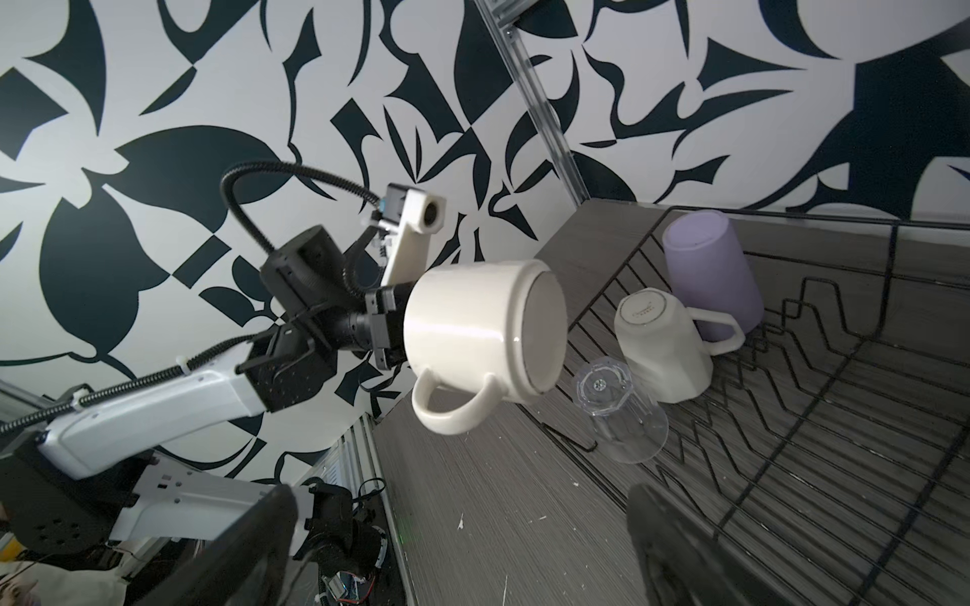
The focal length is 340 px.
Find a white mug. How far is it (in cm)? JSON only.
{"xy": [486, 312], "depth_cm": 18.2}
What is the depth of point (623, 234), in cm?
64.1
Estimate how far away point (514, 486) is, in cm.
46.7
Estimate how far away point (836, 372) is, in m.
0.332
